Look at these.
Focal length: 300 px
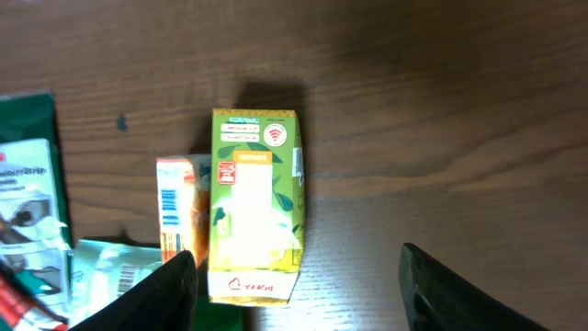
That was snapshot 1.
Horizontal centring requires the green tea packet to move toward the right.
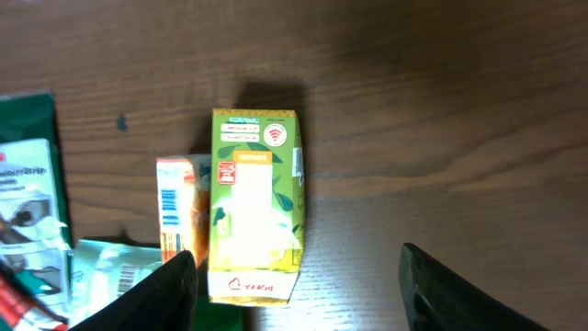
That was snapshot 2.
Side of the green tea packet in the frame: left.
